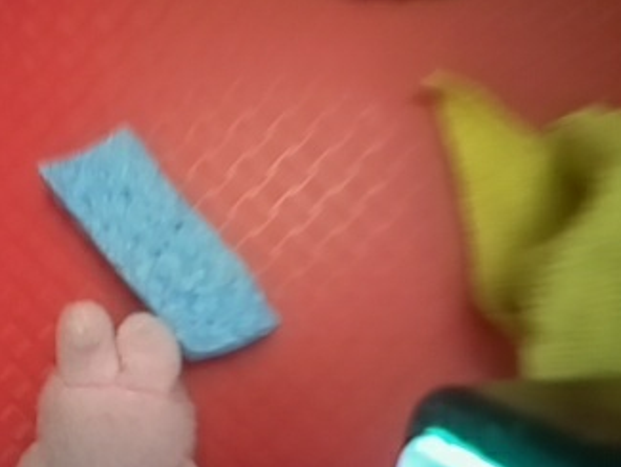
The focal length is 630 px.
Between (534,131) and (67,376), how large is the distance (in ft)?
0.48

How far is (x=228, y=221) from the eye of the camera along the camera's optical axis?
179 mm

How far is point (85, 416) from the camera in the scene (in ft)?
0.45

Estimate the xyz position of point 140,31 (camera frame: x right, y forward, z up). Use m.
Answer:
(-0.050, 0.185, 0.061)

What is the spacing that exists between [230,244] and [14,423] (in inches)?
3.11

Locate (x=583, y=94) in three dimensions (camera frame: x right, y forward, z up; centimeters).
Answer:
(7.9, 19.9, 4.0)

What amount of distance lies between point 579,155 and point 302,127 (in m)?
0.07

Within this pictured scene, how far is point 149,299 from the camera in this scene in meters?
0.15

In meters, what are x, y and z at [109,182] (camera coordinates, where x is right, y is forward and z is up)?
(-0.050, 0.156, 0.013)

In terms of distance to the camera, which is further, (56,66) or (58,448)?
(56,66)

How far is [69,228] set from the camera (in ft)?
0.57

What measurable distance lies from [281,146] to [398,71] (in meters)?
0.04

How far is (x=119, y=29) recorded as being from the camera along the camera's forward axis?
0.605 feet

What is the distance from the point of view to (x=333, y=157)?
0.19 metres

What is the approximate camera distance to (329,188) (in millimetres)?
185

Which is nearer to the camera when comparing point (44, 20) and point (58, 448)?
point (58, 448)

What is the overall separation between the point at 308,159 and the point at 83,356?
8.5 centimetres

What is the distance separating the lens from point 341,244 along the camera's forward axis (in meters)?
0.18

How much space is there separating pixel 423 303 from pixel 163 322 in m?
0.07

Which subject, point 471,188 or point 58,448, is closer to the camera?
point 58,448

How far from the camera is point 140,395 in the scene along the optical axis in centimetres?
14.1
